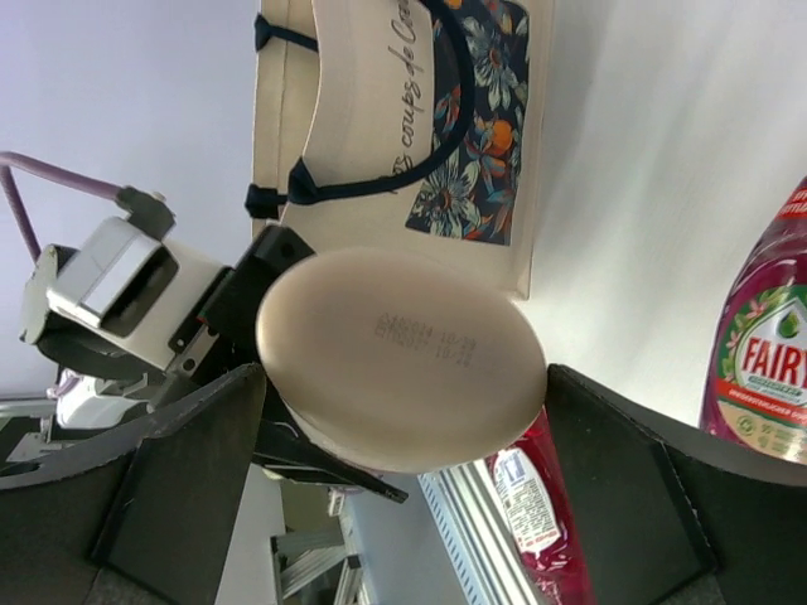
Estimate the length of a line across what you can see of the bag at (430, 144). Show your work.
Physical size ~ 29.4 cm
Edges: (255, 140), (539, 148)
Apparent size = sqrt((539 - 255)**2 + (148 - 140)**2) = 284 px
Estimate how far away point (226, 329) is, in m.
0.24
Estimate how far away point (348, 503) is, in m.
1.10
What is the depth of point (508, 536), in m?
0.53
